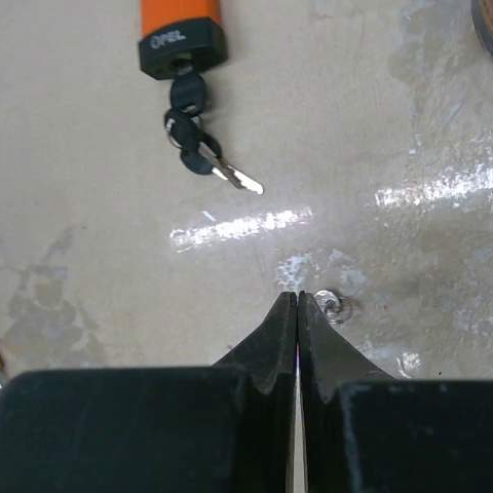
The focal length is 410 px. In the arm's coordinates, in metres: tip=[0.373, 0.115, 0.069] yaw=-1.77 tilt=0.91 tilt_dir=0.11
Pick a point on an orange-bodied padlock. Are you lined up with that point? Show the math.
Orange-bodied padlock: at (183, 40)
Going straight down, the gripper lands at: (342, 285)
Gap right in the picture ≈ -0.073 m
Gap up in the picture ≈ 0.122 m
Picture right, in the arm's axes = (cos(yaw), sin(yaw)) = (cos(-1.77), sin(-1.77)) = (-0.198, -0.980)
Picture up, in the arm's axes = (-sin(yaw), cos(yaw)) = (0.980, -0.198)
Move = gap right × picture right + gap up × picture up = -0.073 × (-0.198, -0.980) + 0.122 × (0.980, -0.198) = (0.134, 0.047) m
New position = tip + move = (0.373, 0.115) + (0.134, 0.047) = (0.507, 0.162) m
Length of the move = √(0.134² + 0.047²) = 0.142 m
Lined up (within 0.02 m)? 0.142 ≥ 0.02, so no
